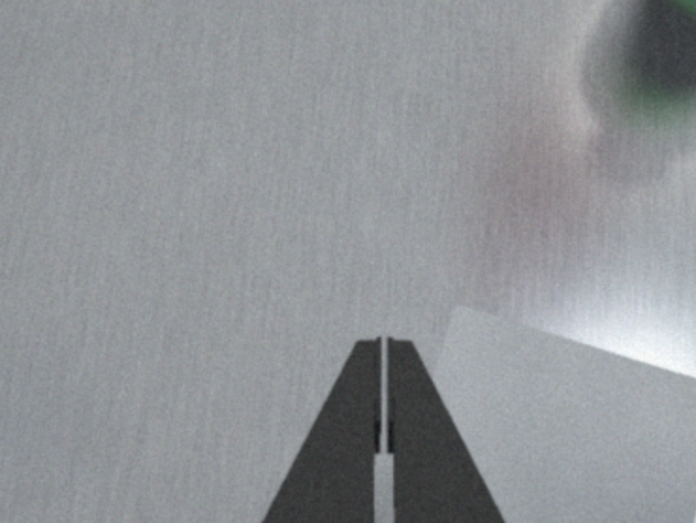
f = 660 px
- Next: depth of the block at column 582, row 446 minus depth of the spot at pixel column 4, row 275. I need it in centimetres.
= -10.0
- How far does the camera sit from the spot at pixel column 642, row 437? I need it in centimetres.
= 19.6
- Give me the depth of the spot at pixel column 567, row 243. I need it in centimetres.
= 25.1
